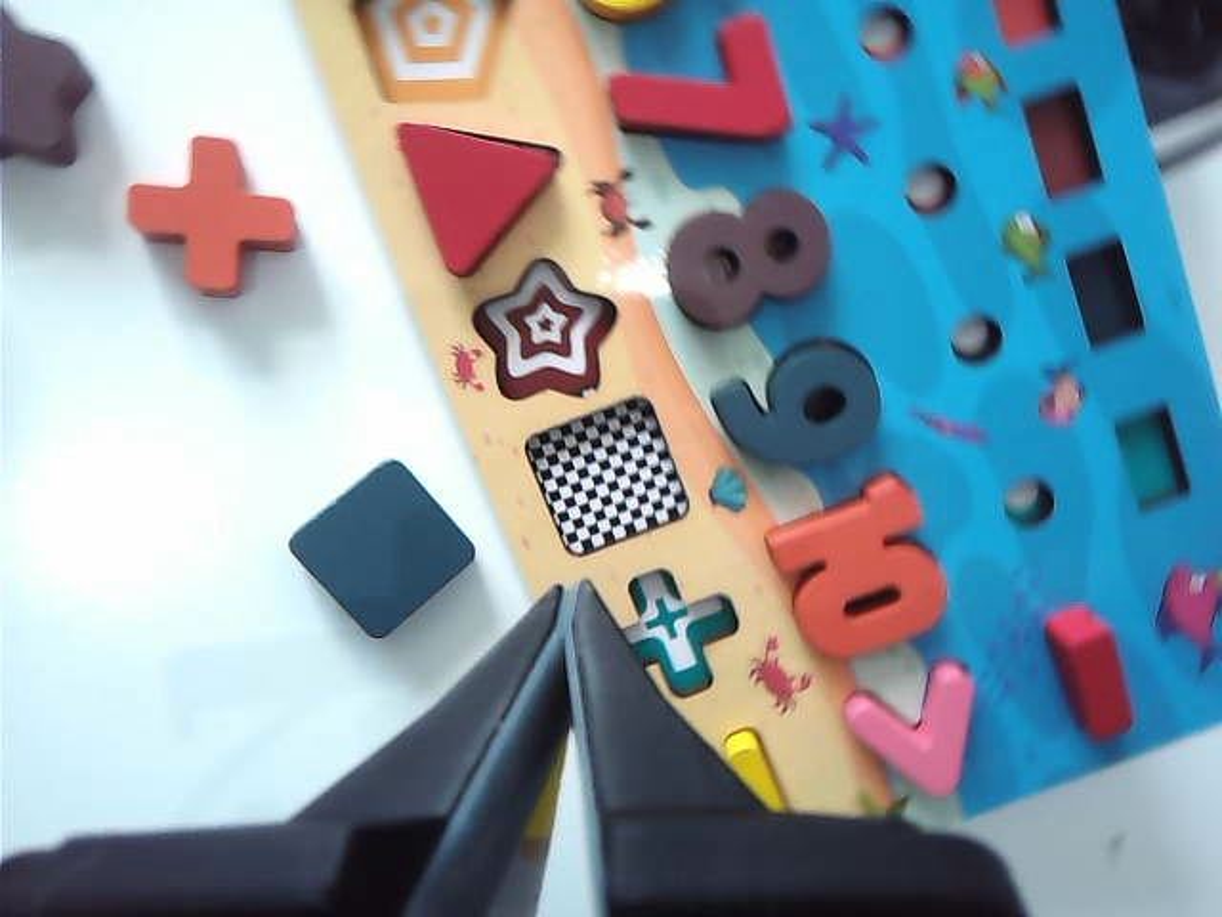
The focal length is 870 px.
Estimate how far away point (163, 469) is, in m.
0.204
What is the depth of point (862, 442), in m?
0.211
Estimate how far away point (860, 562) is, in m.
0.217
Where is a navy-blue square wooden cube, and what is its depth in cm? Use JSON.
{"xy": [384, 545], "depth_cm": 21.0}
